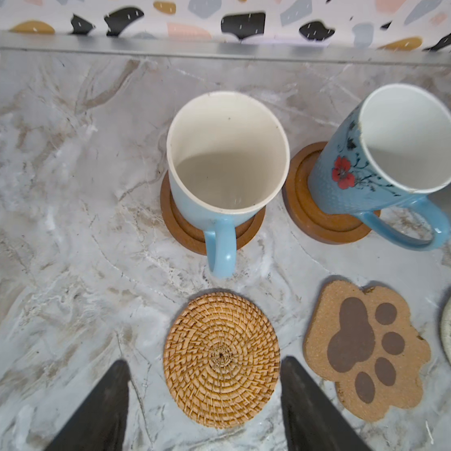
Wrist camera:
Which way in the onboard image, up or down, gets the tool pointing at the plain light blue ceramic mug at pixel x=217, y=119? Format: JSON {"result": "up"}
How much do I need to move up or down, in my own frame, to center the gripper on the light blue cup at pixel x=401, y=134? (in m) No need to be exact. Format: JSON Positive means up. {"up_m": 0.04}
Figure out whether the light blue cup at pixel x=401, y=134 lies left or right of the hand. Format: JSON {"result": "right"}
